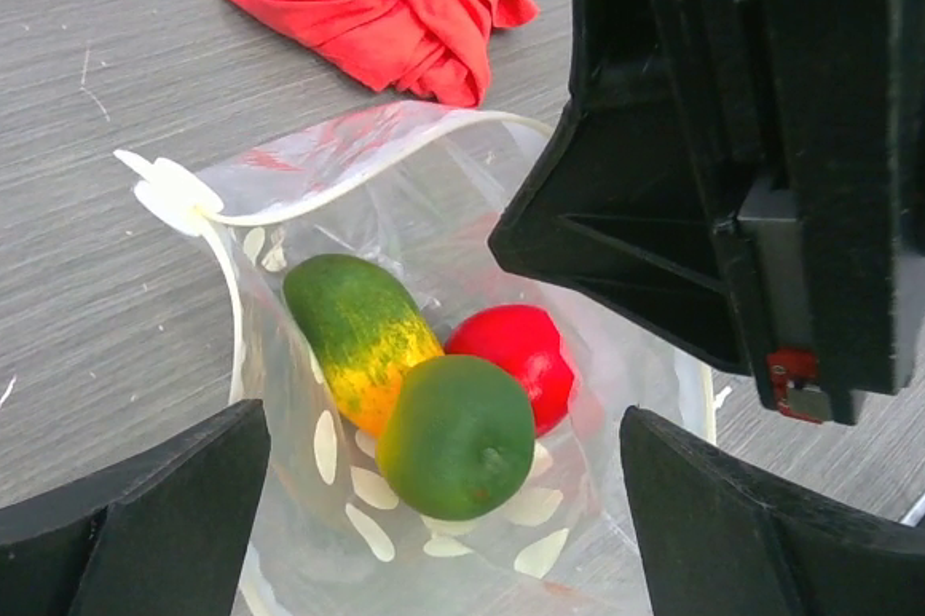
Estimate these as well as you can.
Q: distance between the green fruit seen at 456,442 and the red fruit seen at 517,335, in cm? Around 7.8 centimeters, point to point.
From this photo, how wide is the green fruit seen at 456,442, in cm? Approximately 6.6 centimeters.
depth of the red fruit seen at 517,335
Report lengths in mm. Roughly 322 millimeters from the viewpoint.
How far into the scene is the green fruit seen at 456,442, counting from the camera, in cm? It's about 26.8 centimeters away.
